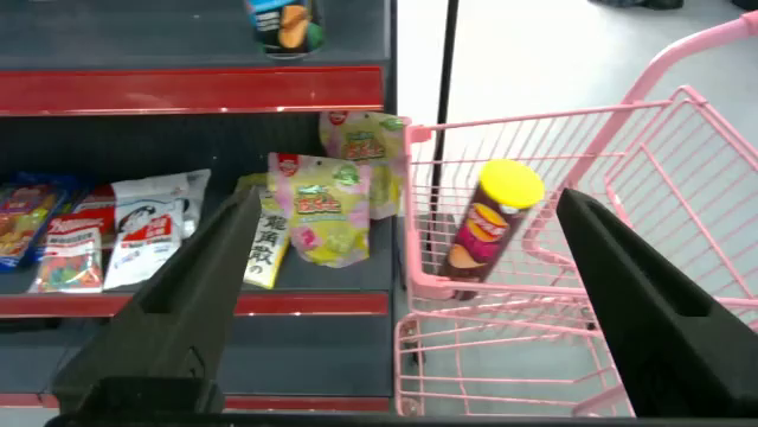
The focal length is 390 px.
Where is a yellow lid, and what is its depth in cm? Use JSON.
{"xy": [509, 179], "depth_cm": 41.9}
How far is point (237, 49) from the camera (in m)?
0.390
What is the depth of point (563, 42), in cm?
236.6
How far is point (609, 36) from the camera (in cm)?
240.4
